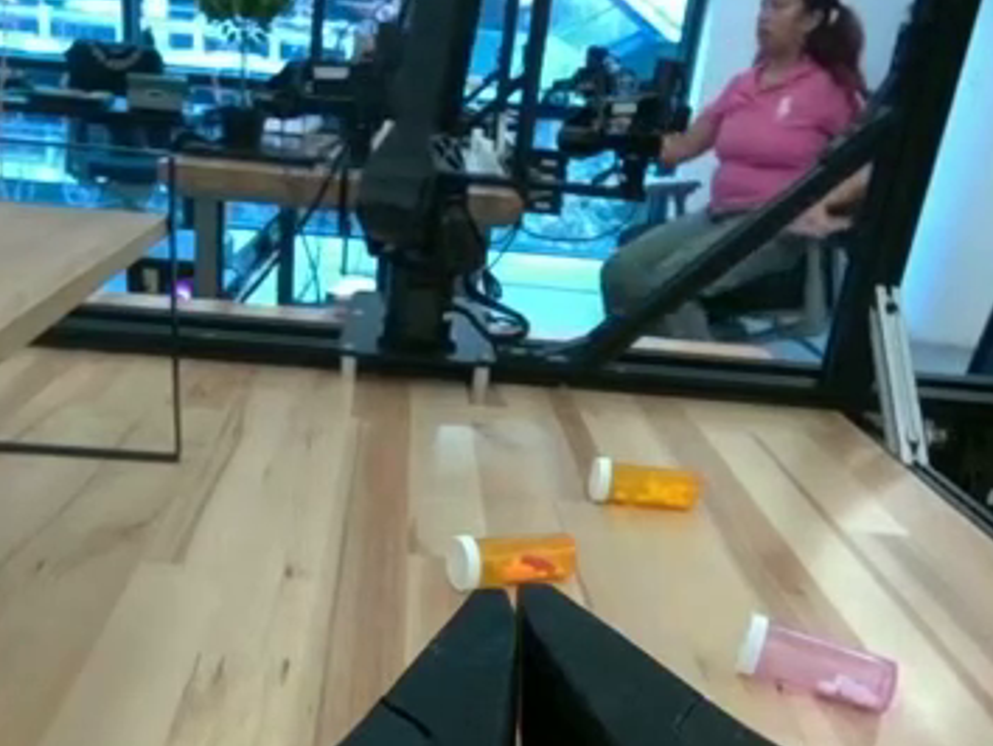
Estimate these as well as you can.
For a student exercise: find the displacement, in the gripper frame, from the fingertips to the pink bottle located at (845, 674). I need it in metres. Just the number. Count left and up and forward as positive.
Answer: (-0.173, -0.165, 0.247)
